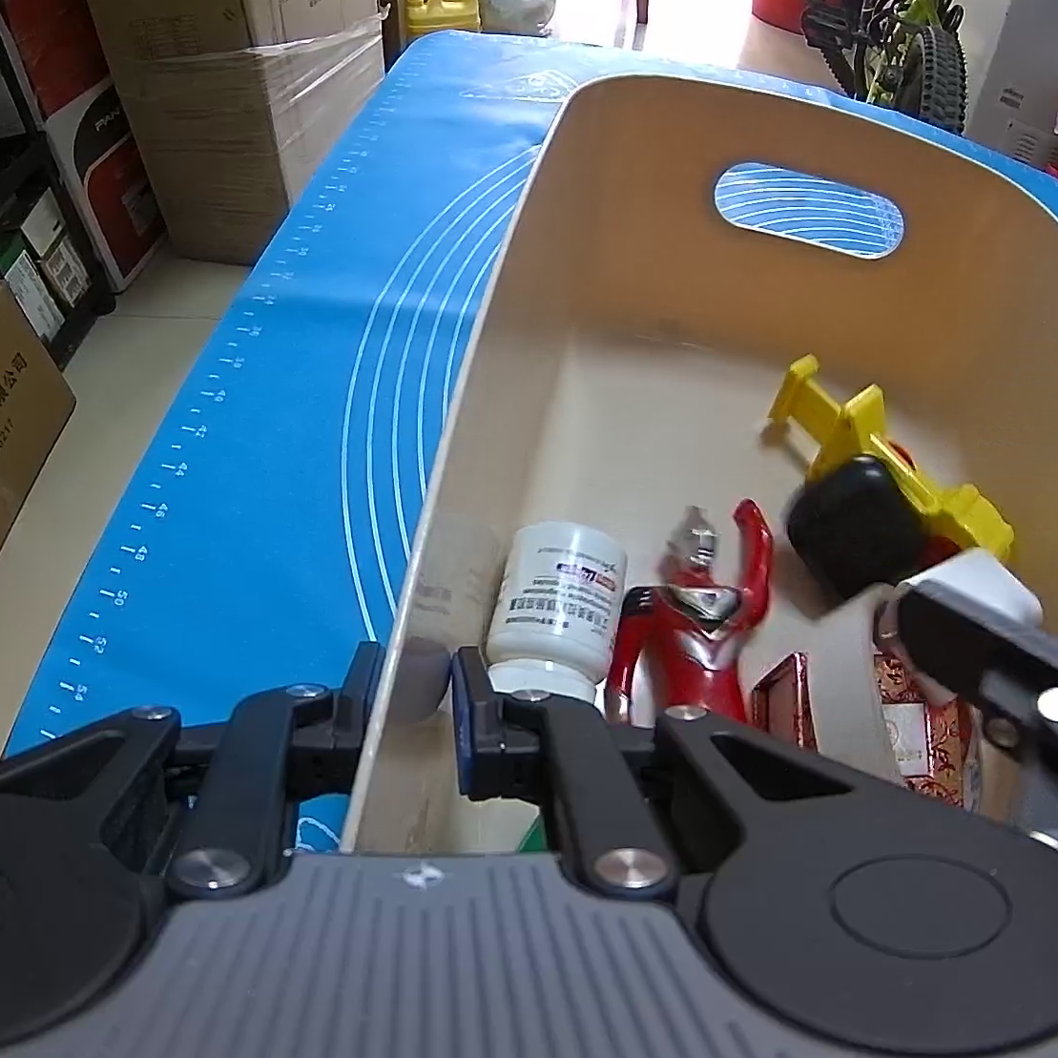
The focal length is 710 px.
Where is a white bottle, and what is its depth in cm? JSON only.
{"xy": [564, 576], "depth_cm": 19.7}
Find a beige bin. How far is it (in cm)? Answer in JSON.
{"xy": [638, 335], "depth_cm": 28.6}
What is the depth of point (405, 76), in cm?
44.7
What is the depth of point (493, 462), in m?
0.17
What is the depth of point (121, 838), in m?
0.07
